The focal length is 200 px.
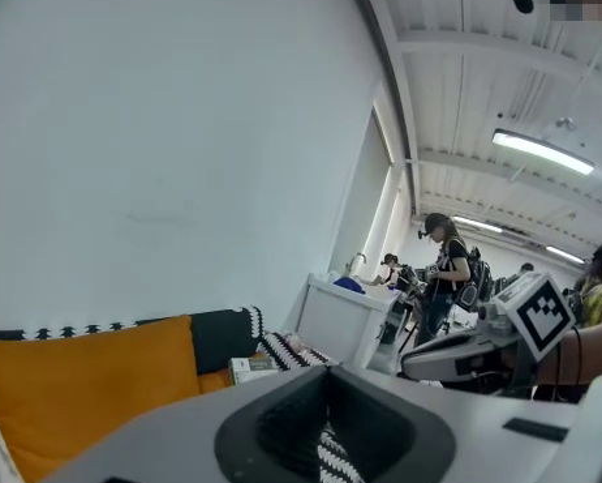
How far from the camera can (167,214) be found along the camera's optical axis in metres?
0.513

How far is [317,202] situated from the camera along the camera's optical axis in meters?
1.123

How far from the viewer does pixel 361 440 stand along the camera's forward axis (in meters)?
0.058

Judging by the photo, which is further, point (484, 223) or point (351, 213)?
point (484, 223)

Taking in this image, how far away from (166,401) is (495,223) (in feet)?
17.636

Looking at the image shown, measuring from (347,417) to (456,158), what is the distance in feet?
11.431

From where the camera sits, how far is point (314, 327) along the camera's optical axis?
45.04 inches

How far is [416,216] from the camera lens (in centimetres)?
430.8

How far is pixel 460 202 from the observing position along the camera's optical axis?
11.561 feet

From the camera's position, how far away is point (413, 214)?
437.3cm

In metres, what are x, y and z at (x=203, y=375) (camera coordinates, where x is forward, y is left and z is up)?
(0.519, 0.324, -0.416)

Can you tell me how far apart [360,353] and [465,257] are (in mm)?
1043

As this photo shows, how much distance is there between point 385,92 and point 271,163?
5.528ft

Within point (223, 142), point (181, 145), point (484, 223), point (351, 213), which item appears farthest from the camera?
point (484, 223)

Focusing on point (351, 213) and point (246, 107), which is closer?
point (246, 107)

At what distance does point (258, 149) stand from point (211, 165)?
205 millimetres

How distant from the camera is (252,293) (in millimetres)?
844

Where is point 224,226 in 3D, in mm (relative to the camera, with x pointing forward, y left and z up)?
(681, 266, 56)

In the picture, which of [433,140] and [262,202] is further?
[433,140]

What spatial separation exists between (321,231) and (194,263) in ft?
2.586

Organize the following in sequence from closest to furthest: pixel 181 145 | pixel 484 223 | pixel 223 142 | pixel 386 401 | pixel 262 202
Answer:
pixel 386 401 < pixel 181 145 < pixel 223 142 < pixel 262 202 < pixel 484 223

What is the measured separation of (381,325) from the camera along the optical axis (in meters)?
1.213

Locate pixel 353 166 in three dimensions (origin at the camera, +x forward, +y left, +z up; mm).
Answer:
(1411, -380, 563)
